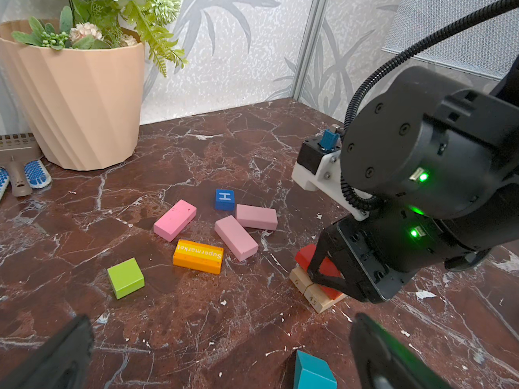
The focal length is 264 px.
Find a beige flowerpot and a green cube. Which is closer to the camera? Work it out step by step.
Beige flowerpot: at (74, 106), depth ≈ 35.9 cm
Green cube: at (126, 278), depth ≈ 28.3 cm
Depths: 28.3 < 35.9
Answer: green cube
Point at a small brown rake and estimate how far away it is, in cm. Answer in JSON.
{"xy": [9, 151], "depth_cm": 41.1}
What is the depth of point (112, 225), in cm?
35.7
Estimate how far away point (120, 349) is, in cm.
24.3
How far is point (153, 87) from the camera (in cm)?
61.4
